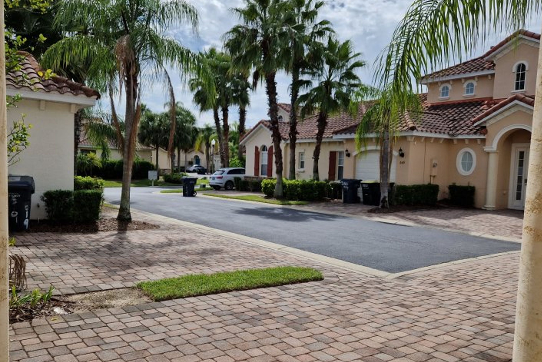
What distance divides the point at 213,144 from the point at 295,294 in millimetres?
61222

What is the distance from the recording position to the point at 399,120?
7945 mm

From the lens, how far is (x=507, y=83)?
23.1 meters

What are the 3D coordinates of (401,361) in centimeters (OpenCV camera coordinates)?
(121, 167, 440)

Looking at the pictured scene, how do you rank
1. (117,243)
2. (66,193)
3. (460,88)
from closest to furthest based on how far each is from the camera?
(117,243)
(66,193)
(460,88)

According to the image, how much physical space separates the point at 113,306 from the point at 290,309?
2162 mm

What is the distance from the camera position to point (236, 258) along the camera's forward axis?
8.97 m

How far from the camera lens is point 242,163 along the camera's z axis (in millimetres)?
49356

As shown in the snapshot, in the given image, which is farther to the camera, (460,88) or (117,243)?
(460,88)

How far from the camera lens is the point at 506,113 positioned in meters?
20.3

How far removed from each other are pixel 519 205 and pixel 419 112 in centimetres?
757

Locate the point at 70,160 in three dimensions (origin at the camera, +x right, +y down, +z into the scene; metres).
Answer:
(-5.42, -0.55, 12.50)

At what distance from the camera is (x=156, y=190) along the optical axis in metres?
31.2

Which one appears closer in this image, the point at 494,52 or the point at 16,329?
the point at 16,329

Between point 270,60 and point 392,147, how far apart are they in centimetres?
718

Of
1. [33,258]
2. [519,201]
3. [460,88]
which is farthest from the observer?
[460,88]

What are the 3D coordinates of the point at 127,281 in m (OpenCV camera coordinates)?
(-2.08, 1.47, 6.74)

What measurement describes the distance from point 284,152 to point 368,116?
13.9 m

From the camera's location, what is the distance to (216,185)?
1309 inches

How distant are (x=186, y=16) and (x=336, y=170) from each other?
16.6 m

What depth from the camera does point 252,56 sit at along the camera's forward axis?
75.6 ft

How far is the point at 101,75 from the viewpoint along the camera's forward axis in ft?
40.7

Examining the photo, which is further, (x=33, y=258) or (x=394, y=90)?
(x=33, y=258)
